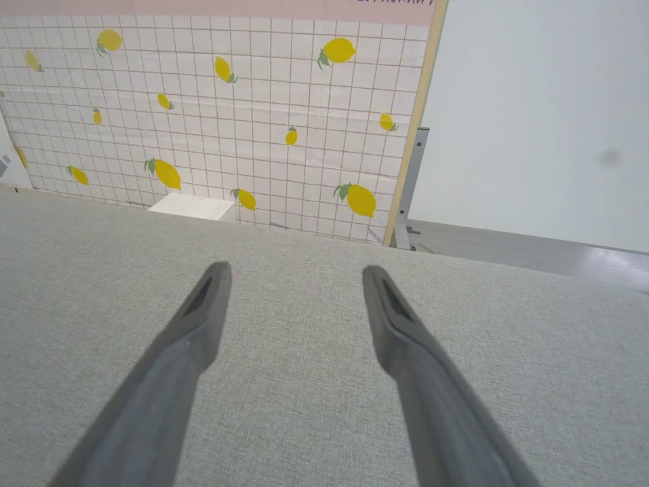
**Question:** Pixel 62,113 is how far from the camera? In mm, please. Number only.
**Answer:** 918

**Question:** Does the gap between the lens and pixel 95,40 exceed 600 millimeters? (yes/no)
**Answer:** Yes.

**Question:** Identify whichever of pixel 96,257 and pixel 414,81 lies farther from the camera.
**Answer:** pixel 414,81

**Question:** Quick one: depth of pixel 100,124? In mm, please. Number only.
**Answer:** 921

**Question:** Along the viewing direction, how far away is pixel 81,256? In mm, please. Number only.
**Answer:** 353

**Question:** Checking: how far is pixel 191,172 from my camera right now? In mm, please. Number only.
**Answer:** 966

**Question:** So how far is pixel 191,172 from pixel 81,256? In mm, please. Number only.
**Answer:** 664

